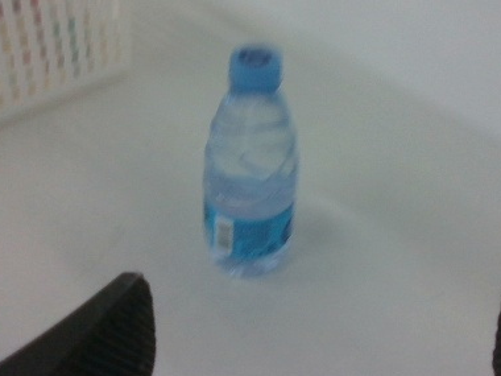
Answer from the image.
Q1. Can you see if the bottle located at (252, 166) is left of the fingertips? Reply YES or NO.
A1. YES

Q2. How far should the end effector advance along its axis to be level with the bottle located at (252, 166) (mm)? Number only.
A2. 241

